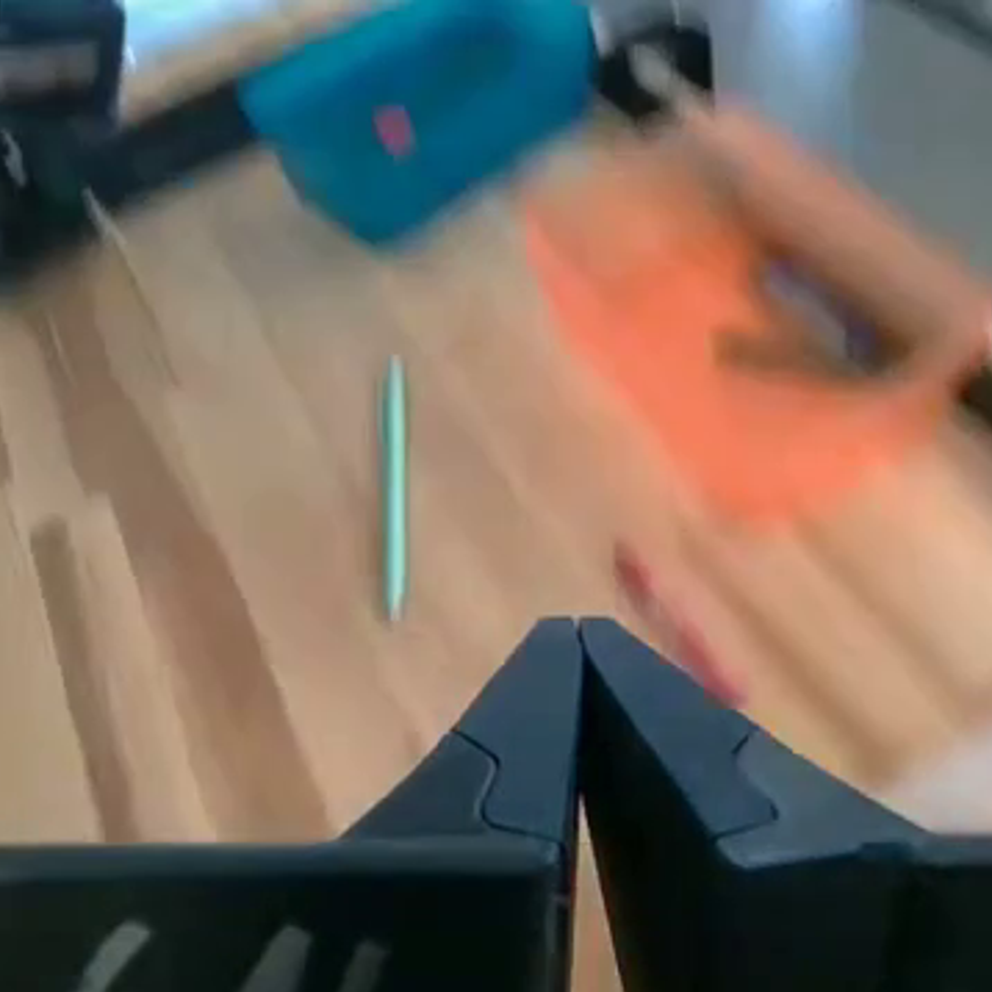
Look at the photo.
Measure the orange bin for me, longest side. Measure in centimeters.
19.8
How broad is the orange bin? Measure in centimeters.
13.8
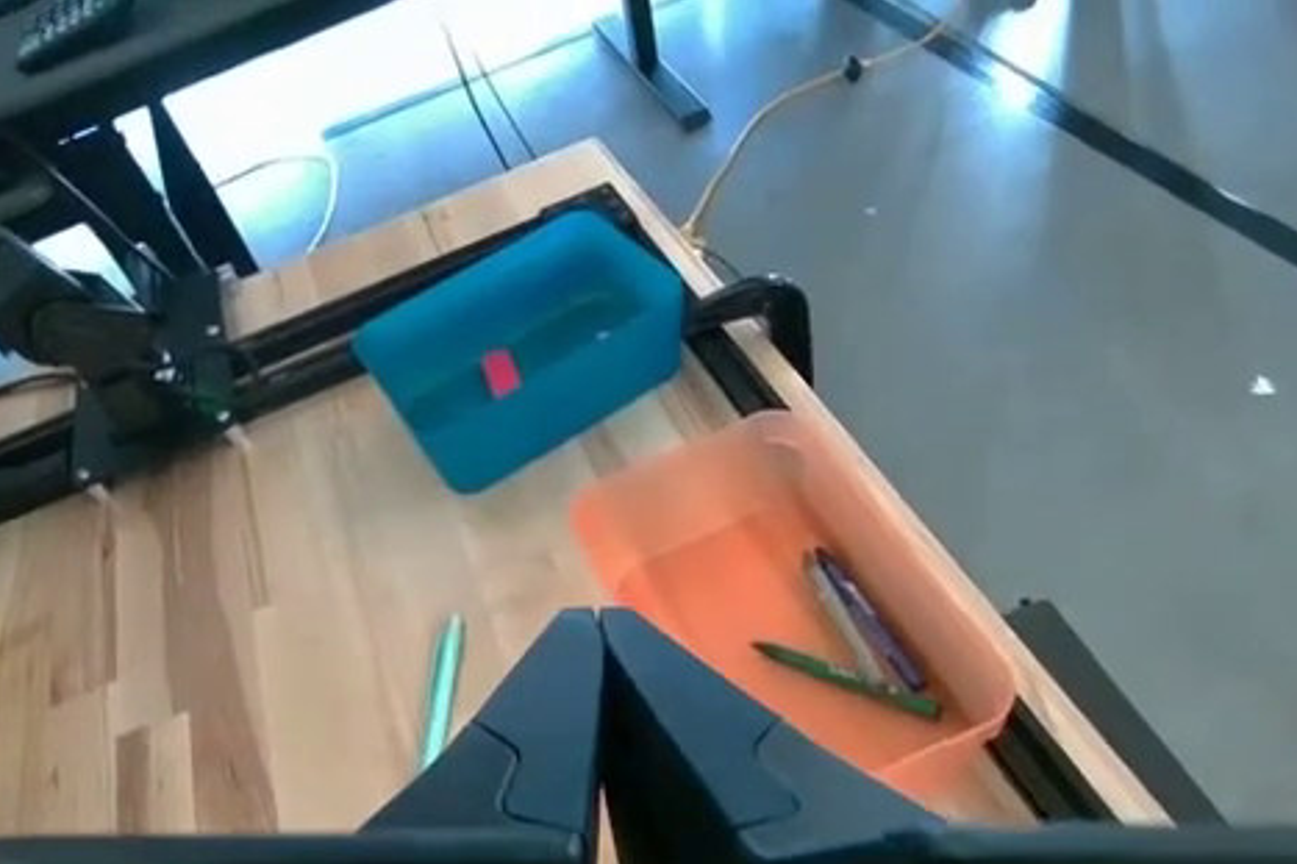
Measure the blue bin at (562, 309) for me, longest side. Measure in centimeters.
20.1
